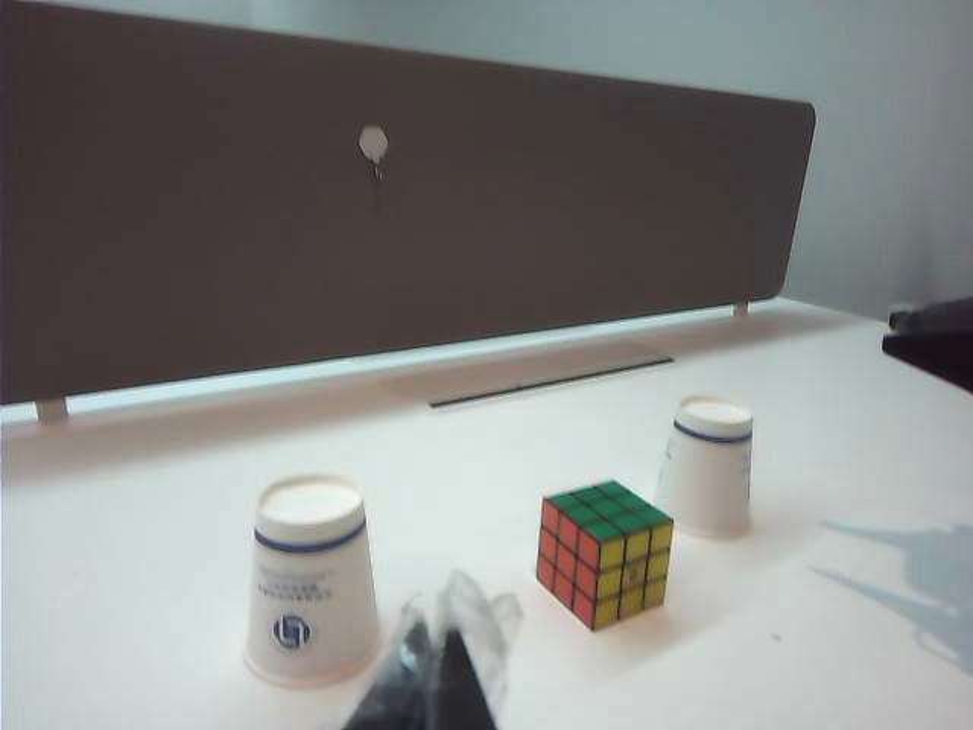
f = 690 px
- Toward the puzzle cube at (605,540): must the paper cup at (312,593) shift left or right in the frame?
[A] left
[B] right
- [B] right
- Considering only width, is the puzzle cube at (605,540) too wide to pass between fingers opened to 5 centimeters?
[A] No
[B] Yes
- [B] Yes
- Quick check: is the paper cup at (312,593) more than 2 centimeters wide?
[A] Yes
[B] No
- [A] Yes
